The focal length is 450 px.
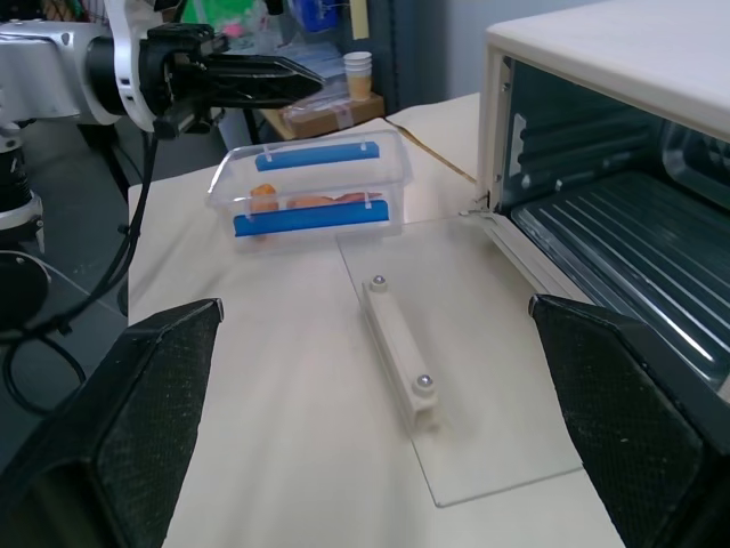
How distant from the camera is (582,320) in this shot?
0.274 feet

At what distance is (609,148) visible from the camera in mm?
405

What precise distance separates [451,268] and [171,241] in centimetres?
31.8

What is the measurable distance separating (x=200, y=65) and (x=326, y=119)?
0.798 metres

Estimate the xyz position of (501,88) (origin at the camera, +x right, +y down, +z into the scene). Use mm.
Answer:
(111, -142, 348)

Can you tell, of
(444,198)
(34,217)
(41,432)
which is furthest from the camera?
(444,198)

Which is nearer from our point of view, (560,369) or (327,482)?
(560,369)

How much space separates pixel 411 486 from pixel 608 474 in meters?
0.209

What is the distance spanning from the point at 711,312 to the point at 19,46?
470 millimetres

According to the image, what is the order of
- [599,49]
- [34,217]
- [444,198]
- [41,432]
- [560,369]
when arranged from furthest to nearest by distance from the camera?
[444,198] → [34,217] → [599,49] → [560,369] → [41,432]

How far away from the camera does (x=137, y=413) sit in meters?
0.065

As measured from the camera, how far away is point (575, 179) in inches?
16.30

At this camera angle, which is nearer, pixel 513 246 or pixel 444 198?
pixel 513 246

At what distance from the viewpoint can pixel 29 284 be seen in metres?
0.352

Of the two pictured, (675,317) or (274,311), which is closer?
(675,317)

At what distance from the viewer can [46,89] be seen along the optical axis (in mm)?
292

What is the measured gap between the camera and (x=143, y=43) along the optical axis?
290mm

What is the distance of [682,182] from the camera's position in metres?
0.404

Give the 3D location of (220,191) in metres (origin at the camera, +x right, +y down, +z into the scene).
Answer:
(-0.137, -0.081, 0.451)

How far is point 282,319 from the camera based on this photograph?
39.1cm

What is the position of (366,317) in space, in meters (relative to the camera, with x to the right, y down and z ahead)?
(0.007, 0.038, 0.375)

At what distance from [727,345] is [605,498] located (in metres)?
0.267

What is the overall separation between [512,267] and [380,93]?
2.624 ft
